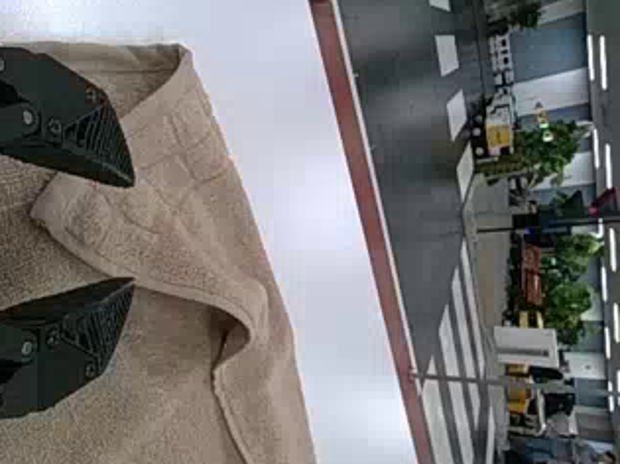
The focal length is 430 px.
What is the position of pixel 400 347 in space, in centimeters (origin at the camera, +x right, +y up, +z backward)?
(68.6, -88.1, -330.5)

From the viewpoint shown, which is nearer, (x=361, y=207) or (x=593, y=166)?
(x=361, y=207)

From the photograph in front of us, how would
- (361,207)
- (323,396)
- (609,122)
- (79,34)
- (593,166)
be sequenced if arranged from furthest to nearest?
(593,166) > (609,122) > (361,207) > (323,396) > (79,34)

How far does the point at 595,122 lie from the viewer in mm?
11916

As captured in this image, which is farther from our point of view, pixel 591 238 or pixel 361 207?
pixel 591 238

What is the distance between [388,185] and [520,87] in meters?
12.142

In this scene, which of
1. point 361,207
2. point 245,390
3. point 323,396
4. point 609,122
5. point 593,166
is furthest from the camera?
point 593,166

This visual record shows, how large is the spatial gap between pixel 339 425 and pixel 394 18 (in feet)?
14.223

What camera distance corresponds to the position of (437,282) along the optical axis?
4650 mm

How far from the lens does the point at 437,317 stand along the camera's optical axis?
4.474m

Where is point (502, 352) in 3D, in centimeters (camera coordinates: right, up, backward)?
(307.7, -194.3, -701.1)

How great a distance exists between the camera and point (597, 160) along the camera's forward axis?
11873mm

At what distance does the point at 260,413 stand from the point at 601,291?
45.515 ft

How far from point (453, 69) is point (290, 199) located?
7.531 m

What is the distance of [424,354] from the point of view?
3.877 meters

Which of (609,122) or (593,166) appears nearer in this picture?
(609,122)

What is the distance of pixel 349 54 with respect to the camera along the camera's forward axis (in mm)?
2911

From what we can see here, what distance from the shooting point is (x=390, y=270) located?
3.258 meters

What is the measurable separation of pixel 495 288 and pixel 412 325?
5.478 metres

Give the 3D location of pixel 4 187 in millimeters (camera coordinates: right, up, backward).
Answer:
(-153, 22, -203)

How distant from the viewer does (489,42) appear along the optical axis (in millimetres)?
12817

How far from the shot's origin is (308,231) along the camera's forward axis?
0.440m

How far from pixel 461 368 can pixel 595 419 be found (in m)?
7.917
